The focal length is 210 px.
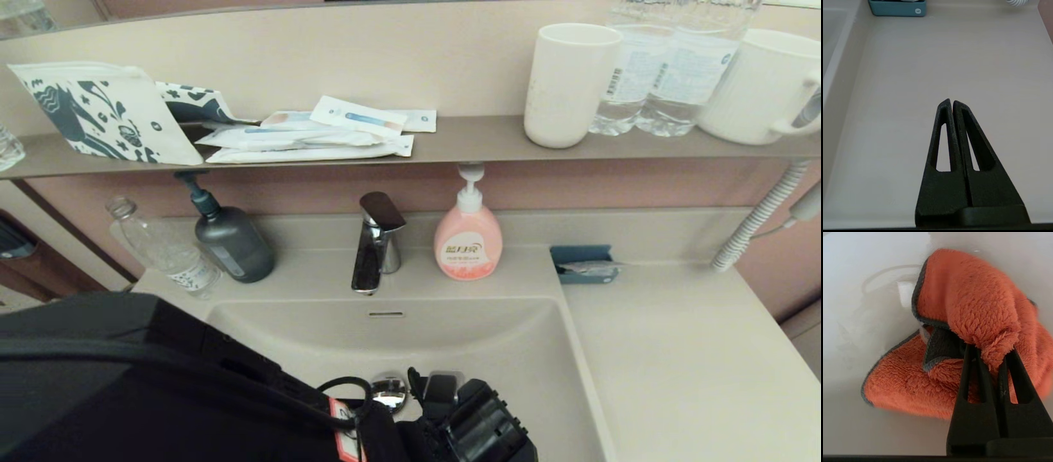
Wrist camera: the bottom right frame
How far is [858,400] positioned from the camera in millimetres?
198

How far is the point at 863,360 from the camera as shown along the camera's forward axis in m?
0.197

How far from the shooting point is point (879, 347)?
19.3cm

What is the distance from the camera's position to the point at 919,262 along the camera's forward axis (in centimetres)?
16.9

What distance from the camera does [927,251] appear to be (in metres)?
0.167

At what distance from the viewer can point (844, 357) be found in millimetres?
196

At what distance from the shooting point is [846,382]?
20.4cm

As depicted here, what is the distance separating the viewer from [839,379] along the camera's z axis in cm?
20.4
